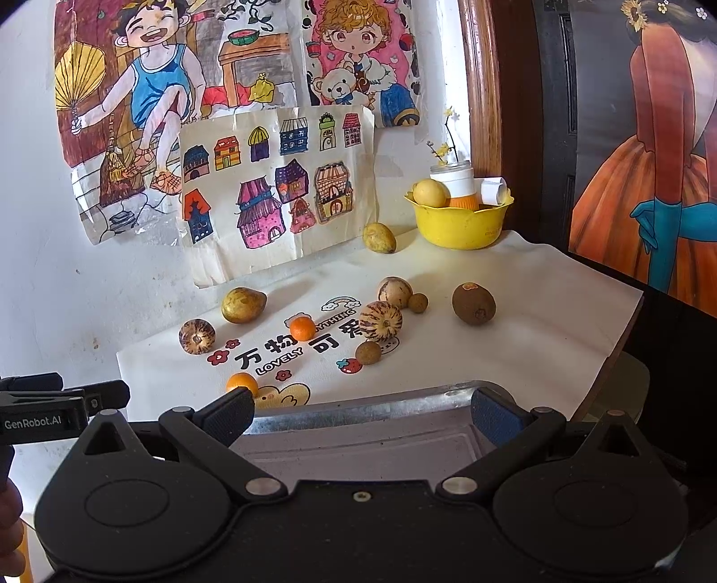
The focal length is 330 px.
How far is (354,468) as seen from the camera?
27.3 cm

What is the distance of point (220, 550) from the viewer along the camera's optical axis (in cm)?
3.8

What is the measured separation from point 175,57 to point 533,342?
0.63 m

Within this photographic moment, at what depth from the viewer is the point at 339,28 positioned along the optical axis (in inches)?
17.37

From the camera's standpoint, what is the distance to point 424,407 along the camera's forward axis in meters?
0.32

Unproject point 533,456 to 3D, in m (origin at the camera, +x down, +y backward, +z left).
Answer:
(0.034, -0.065, -0.040)

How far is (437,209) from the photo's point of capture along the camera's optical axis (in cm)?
55.3

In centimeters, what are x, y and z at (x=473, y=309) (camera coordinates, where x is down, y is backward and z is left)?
(-0.1, -41.2, -14.1)

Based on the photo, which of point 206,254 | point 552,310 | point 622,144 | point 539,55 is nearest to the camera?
point 552,310

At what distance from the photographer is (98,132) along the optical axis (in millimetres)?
303

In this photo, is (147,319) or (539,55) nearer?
(147,319)

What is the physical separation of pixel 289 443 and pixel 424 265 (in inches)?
15.73

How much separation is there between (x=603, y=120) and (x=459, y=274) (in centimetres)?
54.3

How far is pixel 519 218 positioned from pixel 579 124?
298 mm

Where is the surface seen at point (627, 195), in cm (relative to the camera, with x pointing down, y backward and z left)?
(-26.6, -56.9, -62.2)

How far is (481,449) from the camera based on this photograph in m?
0.27

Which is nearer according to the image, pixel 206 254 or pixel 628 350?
pixel 206 254

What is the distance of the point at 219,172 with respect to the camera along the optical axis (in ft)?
1.46

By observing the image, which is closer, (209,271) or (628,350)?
(209,271)

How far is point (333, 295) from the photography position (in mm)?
532

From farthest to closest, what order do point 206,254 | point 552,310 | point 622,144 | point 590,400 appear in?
point 622,144 → point 206,254 → point 552,310 → point 590,400

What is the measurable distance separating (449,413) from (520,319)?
19.8 centimetres

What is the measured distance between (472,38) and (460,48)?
0.04m
